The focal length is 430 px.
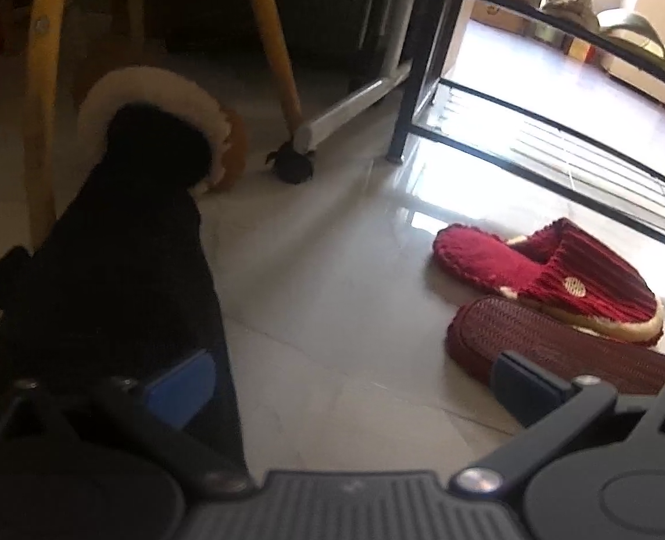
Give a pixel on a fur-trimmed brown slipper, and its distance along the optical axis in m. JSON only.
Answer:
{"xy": [226, 136], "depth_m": 0.420}

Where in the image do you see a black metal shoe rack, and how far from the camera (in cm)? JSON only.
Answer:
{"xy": [610, 130], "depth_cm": 109.1}

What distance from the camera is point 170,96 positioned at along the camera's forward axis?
1.250ft

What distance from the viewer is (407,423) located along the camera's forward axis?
29.7cm

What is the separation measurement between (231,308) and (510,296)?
25.1 cm

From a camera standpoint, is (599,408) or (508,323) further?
(508,323)

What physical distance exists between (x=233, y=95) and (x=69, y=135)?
10.84 inches

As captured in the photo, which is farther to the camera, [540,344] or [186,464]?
[540,344]

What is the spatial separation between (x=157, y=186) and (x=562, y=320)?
0.383 m

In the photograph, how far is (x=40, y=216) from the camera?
291 millimetres

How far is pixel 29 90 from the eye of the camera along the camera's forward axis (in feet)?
0.816

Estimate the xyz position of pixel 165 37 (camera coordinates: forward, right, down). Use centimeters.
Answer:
(79.7, -37.0, -50.2)

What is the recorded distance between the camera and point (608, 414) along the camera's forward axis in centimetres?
7.7

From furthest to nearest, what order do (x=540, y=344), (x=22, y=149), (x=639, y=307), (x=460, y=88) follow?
1. (x=460, y=88)
2. (x=22, y=149)
3. (x=639, y=307)
4. (x=540, y=344)

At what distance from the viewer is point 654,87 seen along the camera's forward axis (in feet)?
6.442

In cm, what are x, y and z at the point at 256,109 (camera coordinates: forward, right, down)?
(62.6, -11.8, -24.5)

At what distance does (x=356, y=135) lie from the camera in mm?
617

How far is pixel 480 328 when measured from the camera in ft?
1.133

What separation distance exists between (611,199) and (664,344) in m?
0.339
